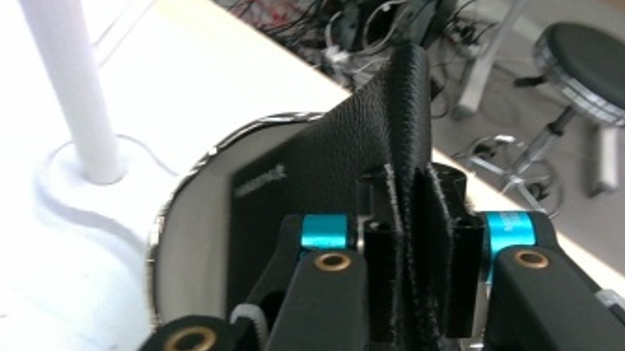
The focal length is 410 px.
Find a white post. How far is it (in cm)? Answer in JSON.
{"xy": [62, 40], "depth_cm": 15.7}
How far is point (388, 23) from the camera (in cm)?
147.6
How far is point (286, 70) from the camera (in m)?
0.36
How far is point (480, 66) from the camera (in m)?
1.59
